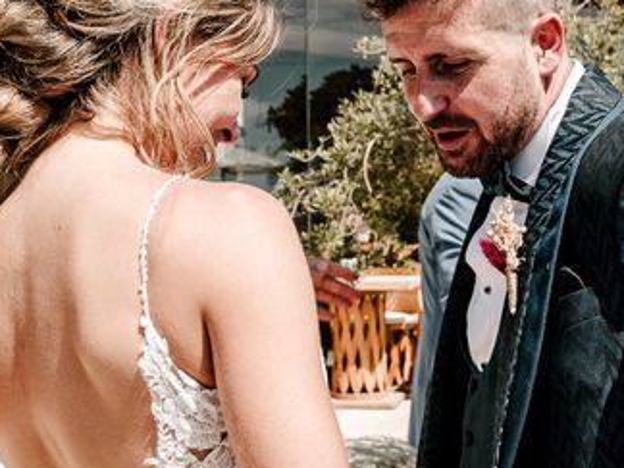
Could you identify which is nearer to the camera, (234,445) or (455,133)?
(234,445)

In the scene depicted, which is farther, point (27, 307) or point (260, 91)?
point (260, 91)

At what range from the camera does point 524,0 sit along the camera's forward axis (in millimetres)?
1987

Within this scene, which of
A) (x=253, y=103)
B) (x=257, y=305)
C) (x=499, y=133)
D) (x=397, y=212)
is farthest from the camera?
(x=253, y=103)

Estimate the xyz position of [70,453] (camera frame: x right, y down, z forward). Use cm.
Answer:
(-32, 29, 168)

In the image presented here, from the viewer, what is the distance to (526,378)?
1727 mm

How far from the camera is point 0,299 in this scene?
1714 mm

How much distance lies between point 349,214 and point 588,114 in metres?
7.79

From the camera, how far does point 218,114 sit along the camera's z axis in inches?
70.6

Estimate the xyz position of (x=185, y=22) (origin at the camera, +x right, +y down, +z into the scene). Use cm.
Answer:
(-17, -28, 170)

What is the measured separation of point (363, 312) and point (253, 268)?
8.88 m

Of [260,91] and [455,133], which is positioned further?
[260,91]

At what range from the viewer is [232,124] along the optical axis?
185 cm

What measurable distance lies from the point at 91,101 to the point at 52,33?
102 mm

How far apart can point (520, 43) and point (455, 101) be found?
0.14m

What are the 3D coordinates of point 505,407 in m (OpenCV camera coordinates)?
(0.27, 0.24, 1.76)

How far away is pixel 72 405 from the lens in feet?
5.40

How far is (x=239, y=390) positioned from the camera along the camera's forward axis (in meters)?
1.54

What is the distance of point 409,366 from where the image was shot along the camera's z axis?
35.8 ft

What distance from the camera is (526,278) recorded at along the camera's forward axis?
177 centimetres

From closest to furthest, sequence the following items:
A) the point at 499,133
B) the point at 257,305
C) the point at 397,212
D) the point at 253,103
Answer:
the point at 257,305 < the point at 499,133 < the point at 397,212 < the point at 253,103

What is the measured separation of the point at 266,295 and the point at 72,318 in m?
0.27

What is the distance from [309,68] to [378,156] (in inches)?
109
